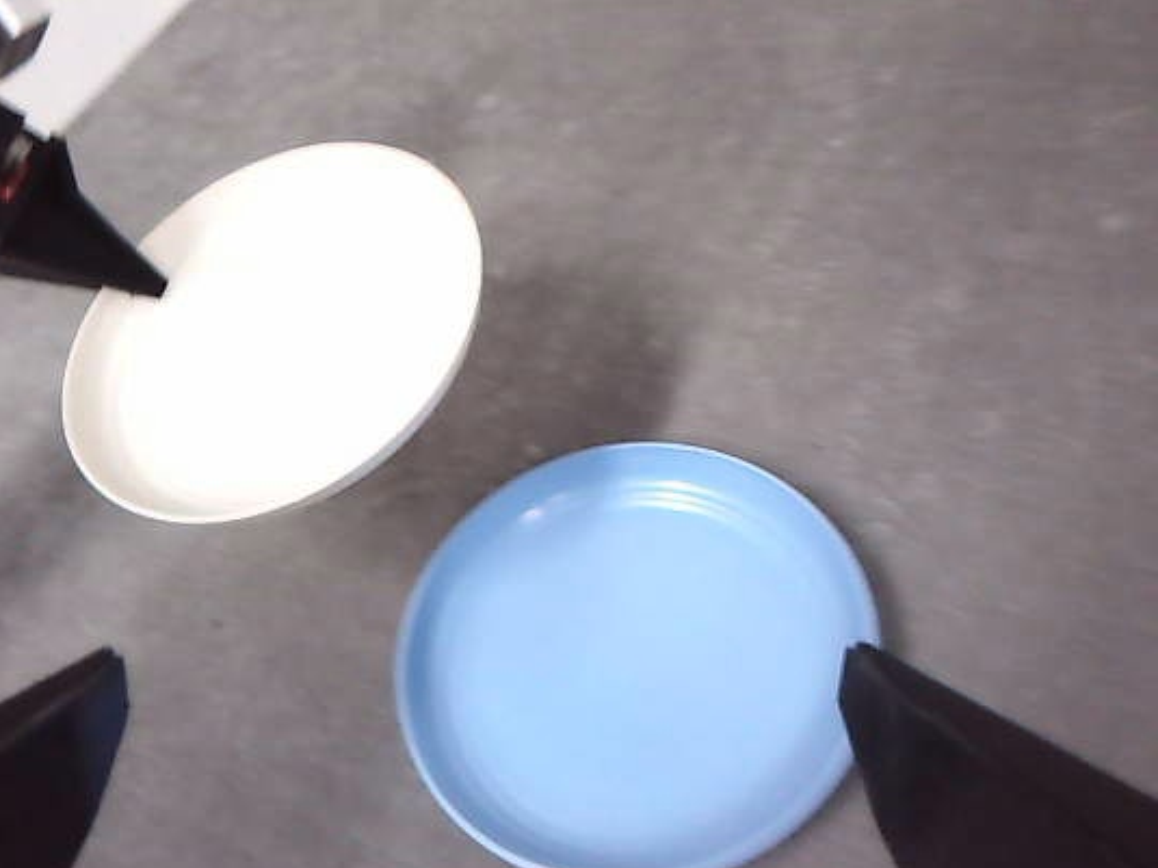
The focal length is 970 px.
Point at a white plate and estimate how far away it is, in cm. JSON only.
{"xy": [232, 397], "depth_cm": 43.5}
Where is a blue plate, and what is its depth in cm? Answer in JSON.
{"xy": [626, 635], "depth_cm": 43.2}
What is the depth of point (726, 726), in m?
0.40
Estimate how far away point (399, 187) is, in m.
0.43
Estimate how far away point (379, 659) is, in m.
0.47
